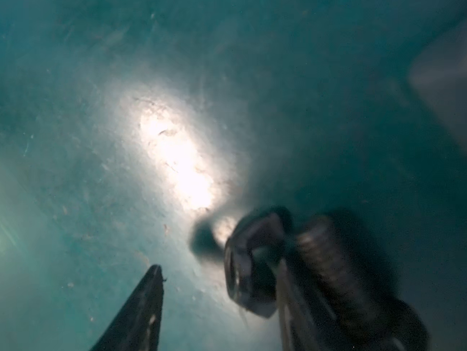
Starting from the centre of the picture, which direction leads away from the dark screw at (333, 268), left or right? Left.
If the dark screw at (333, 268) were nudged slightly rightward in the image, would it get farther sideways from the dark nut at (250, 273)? Yes.
